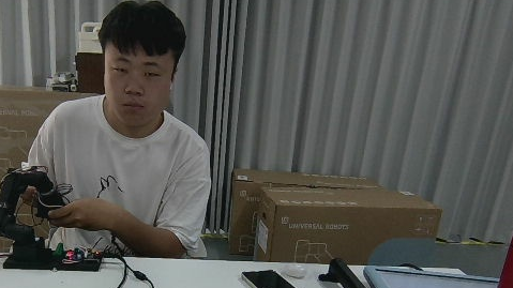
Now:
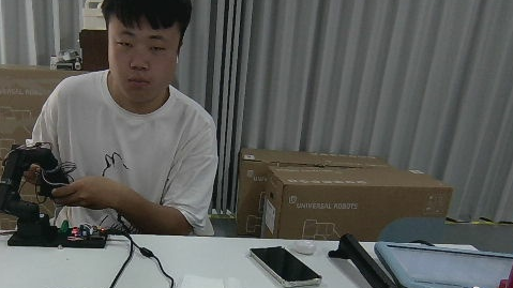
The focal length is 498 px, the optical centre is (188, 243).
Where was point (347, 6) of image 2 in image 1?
[338, 32]
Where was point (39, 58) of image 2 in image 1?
[35, 79]
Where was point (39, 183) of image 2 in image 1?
[35, 205]
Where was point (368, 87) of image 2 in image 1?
[359, 109]
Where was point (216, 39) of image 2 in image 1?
[210, 62]
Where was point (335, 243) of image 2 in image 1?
[326, 266]
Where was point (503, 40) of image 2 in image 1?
[490, 65]
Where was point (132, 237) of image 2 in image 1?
[125, 260]
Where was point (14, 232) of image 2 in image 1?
[9, 255]
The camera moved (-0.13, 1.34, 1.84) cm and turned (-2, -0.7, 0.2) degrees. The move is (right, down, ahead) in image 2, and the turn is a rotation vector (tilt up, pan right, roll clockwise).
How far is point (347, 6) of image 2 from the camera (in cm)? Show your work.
Same point in image 1: (338, 32)
Lens distortion: small
Without the rotation = (338, 32) rotated by (2, 0.7, -0.2) degrees = (346, 10)
Shift in y = 10 - 6 = 4 px, too small to triangulate
Depth ≈ 296.7 cm
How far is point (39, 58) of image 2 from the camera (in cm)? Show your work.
Same point in image 1: (35, 79)
Lens distortion: small
Without the rotation = (35, 79) rotated by (2, 0.7, -0.2) degrees = (39, 61)
Shift in y = 61 - 58 = 3 px, too small to triangulate
Depth ≈ 298.5 cm
